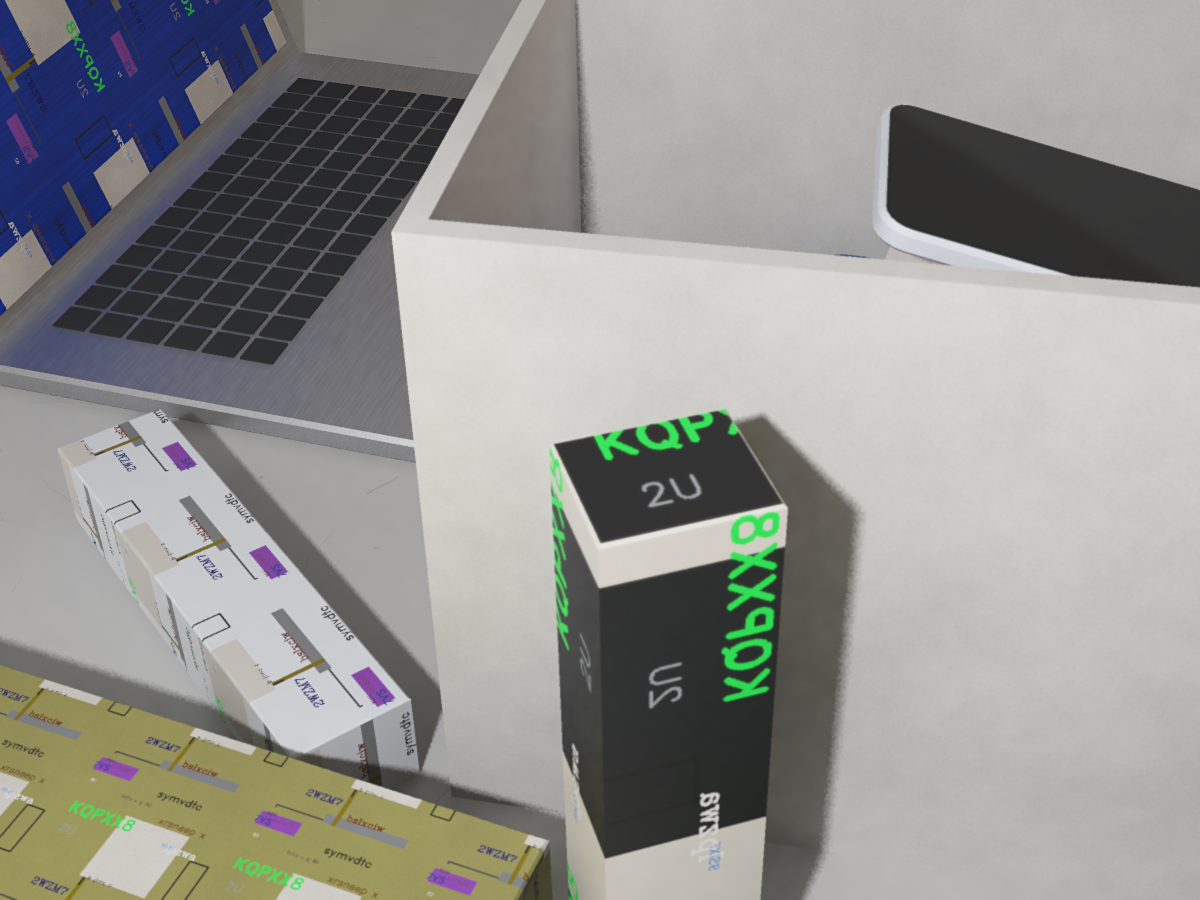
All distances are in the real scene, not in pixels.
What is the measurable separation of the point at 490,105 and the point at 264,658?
204 mm

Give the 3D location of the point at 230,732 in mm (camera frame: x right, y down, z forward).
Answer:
(-130, 99, 592)

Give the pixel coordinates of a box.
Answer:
(237, 605)

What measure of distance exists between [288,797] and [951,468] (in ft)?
0.710

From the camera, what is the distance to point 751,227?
0.632 metres

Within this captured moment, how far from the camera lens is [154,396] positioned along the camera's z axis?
73.1cm

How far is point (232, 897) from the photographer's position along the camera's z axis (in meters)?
0.471

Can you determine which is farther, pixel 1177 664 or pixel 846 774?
pixel 846 774

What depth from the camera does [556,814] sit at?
0.561 meters

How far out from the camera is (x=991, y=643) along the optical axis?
0.478m

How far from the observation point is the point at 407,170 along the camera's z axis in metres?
0.881

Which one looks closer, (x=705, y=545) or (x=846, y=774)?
(x=705, y=545)

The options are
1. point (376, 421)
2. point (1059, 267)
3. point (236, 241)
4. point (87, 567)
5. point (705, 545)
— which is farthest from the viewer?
point (236, 241)

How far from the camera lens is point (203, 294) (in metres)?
0.792

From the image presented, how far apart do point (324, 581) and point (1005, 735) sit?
27.6cm

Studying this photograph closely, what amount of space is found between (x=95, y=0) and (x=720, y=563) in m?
0.593

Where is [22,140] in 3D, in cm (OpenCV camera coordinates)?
(-26.9, -14.4, 78.5)

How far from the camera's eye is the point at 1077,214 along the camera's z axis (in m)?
0.517
